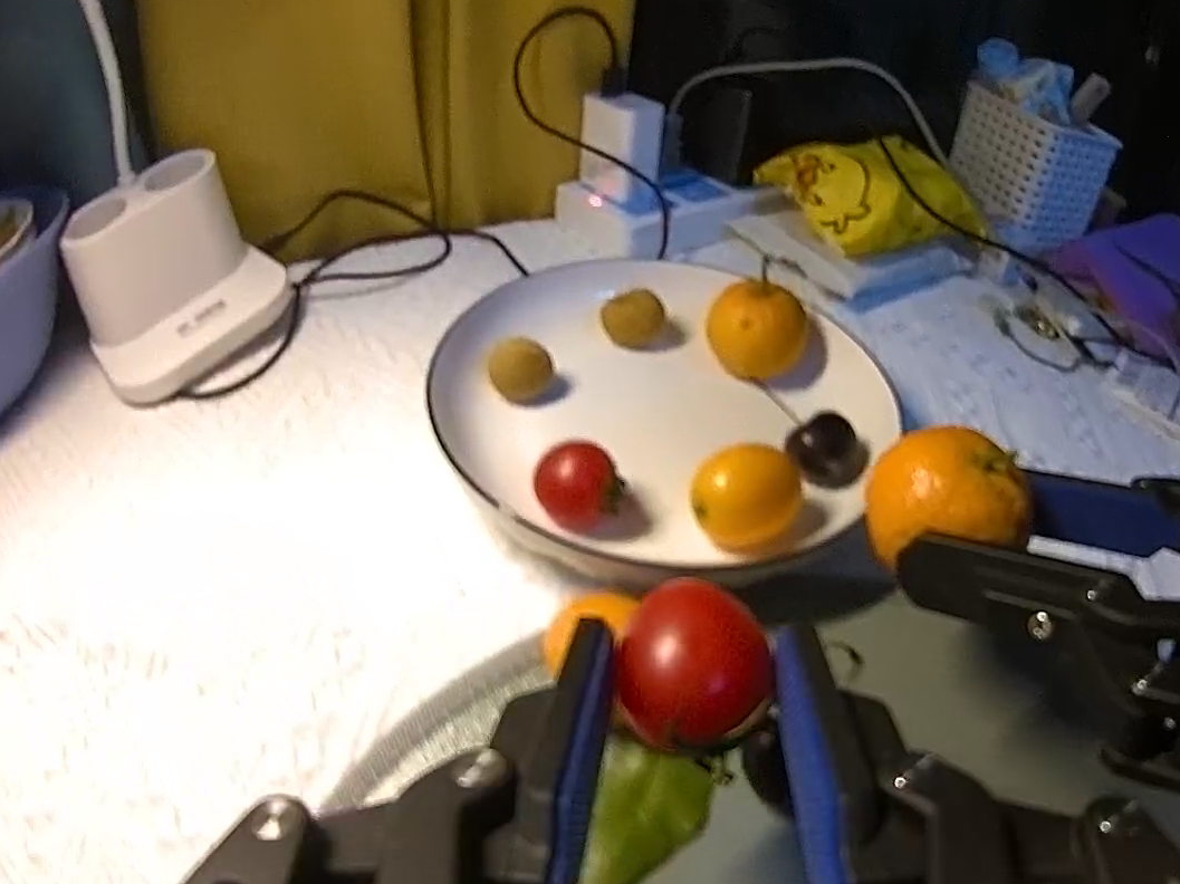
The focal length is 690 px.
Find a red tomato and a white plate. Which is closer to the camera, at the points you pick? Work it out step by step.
Red tomato: at (692, 660), depth ≈ 11.1 cm
White plate: at (668, 409), depth ≈ 27.3 cm
Comparison: 11.1 < 27.3
Closer: red tomato
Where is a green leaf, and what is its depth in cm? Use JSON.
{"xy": [654, 796], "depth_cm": 16.1}
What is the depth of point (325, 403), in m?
0.25
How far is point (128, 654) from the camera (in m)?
0.16
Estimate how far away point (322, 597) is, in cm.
19.0
